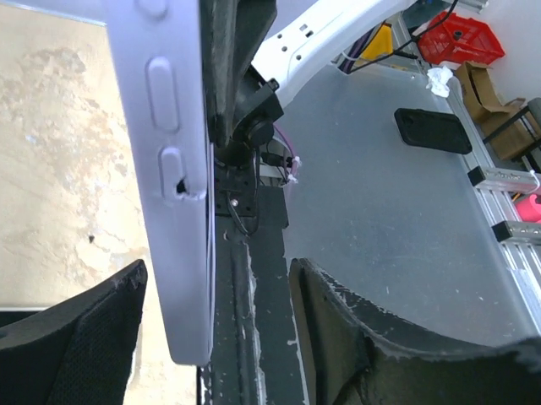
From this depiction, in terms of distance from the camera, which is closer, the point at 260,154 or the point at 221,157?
the point at 221,157

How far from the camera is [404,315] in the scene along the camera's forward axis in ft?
1.610

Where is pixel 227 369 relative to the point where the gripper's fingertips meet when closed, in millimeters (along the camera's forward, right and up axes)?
(229, -27, -149)

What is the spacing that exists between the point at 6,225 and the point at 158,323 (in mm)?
194

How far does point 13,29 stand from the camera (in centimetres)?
50.0

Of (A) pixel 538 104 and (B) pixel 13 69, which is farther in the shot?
(A) pixel 538 104

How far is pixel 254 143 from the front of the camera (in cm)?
42.5

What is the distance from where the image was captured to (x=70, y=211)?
1.311ft

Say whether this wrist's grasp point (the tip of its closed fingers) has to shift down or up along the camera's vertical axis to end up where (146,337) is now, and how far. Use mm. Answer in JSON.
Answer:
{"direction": "down", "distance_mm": 113}

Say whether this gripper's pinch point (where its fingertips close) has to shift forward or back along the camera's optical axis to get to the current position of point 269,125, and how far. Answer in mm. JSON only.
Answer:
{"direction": "forward", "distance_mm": 264}

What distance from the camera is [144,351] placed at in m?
0.358

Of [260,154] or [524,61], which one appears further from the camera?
[524,61]

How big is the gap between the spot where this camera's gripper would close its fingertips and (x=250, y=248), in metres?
0.308

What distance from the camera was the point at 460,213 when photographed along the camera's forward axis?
640mm

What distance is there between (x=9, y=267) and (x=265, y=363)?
284 mm

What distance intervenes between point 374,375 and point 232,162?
0.432 meters

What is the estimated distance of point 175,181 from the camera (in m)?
0.062

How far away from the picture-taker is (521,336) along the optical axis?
0.549 m

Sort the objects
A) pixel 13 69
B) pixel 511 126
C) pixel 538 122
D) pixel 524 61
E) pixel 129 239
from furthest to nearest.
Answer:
pixel 524 61 → pixel 511 126 → pixel 538 122 → pixel 13 69 → pixel 129 239

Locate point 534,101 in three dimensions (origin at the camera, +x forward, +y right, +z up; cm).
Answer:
(199.8, 138.2, 53.0)

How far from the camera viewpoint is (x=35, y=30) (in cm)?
51.4

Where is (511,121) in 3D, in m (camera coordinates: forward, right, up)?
(2.101, 1.333, 0.447)

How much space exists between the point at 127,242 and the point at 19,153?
0.171 metres

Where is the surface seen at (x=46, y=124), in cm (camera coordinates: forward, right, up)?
(44.4, -28.7, 10.0)

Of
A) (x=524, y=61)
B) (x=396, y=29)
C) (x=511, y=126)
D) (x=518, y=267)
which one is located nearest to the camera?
(x=518, y=267)

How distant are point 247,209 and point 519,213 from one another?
540mm

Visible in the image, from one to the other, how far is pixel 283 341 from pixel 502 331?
1.133ft
